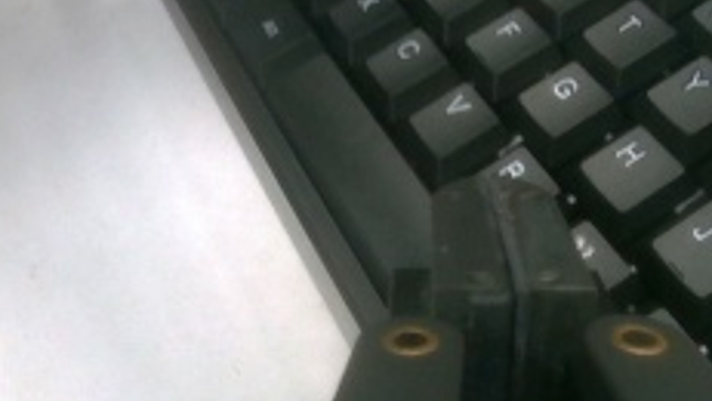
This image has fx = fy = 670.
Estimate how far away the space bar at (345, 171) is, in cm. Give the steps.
Actual span ~ 1.6 cm
Endpoints: (318, 188), (389, 145)
Span in pixels = sqrt((389 - 318)**2 + (188 - 145)**2) = 83 px
Depth = focal length * actual span / span in pixels = 670 * 1.6 / 83 = 12.9 cm
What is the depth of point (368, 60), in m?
0.145
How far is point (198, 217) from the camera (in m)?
0.153
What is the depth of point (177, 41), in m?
0.183
